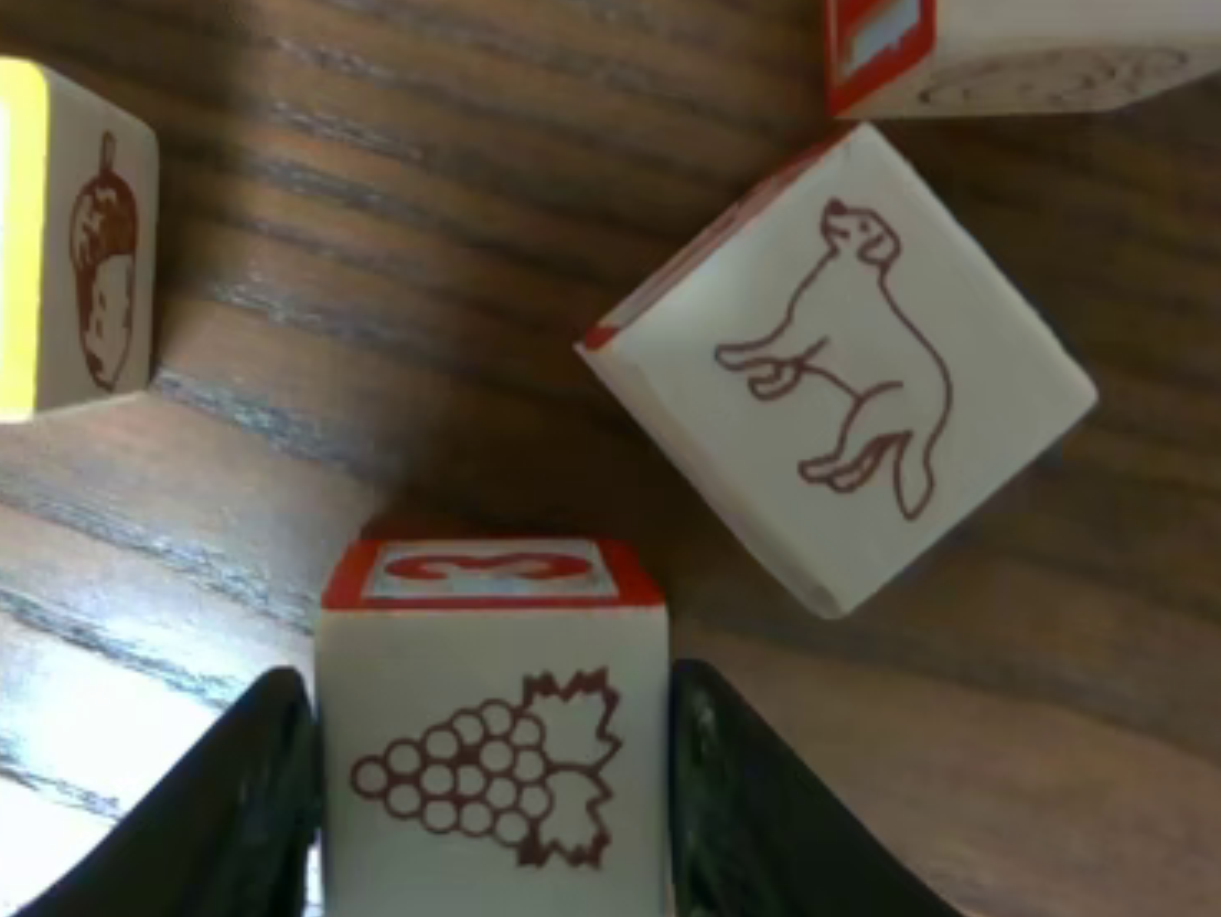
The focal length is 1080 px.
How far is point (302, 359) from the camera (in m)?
0.118
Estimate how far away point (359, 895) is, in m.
0.088
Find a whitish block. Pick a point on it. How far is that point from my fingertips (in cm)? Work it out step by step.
Where the fingertips would meet: at (467, 757), depth ≈ 9.5 cm
Whitish block: at (835, 365), depth ≈ 8.6 cm
Ahead = object depth - fingertip depth = 8.6 - 9.5 = -0.9 cm
Right of the fingertips ≈ 3.0 cm
Down from the fingertips ≈ -3.5 cm
Total distance = sqrt(ahead^2 + right^2 + down^2) = sqrt((-0.9)^2 + 3.0^2 + (-3.5)^2) = 4.7 cm
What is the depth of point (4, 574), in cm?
12.0
